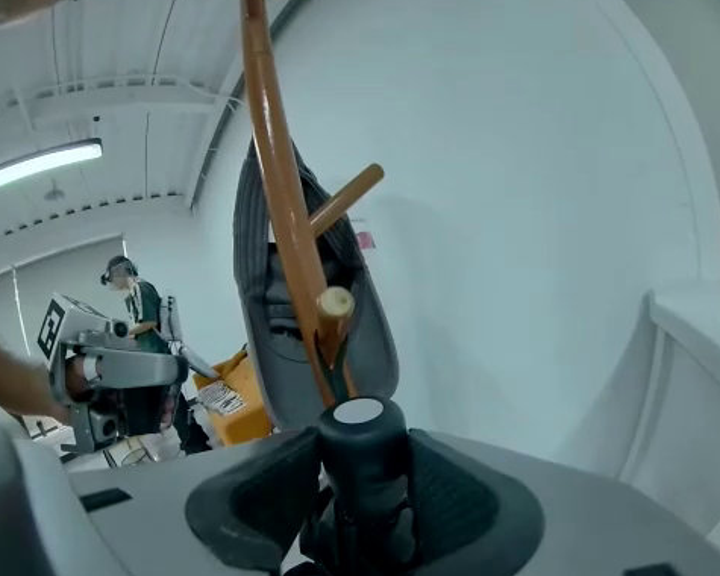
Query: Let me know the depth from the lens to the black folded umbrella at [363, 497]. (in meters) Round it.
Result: The camera is 0.09 meters from the black folded umbrella at [363, 497].
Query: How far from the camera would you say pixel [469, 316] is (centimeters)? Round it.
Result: It's 70 centimeters away.
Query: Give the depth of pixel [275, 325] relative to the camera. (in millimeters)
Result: Around 241 millimeters.
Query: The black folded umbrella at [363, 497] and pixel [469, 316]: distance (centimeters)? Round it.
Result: Close to 71 centimeters.
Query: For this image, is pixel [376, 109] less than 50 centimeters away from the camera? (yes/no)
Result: no
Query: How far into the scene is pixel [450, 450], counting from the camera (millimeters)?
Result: The depth is 74 millimeters.
